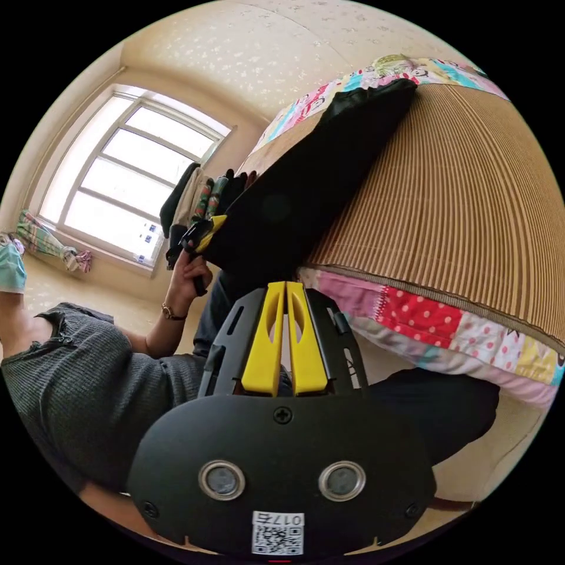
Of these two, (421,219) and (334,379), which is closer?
(334,379)

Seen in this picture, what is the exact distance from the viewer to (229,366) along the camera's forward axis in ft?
0.21

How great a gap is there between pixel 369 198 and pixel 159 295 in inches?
84.52

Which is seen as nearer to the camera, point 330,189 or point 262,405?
point 262,405

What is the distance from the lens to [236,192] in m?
0.75

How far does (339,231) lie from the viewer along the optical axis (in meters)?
0.30

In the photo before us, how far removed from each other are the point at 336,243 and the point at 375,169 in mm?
198

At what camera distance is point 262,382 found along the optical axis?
6.0 centimetres

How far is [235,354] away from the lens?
0.230 ft

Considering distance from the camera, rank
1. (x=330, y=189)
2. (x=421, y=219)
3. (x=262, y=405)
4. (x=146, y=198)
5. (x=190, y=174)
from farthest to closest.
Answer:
(x=146, y=198) > (x=190, y=174) > (x=330, y=189) > (x=421, y=219) > (x=262, y=405)

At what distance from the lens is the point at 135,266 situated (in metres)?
1.40

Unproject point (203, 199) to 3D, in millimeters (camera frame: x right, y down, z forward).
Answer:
(-394, -447, 697)

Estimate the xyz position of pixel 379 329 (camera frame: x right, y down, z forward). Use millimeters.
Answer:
(156, 64, 236)

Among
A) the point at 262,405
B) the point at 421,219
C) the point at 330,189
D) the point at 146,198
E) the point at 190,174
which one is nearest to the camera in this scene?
the point at 262,405

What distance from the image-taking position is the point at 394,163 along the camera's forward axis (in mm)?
237

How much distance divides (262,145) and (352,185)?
1269mm

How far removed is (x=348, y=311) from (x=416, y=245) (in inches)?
6.05

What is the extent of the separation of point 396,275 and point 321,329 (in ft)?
0.62

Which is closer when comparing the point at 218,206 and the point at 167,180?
the point at 218,206

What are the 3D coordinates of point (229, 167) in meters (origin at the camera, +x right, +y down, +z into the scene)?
(-0.630, -1.436, 1.585)

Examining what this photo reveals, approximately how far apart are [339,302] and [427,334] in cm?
15.3

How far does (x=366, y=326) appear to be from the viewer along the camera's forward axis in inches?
10.15

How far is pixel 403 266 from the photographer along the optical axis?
0.20 metres
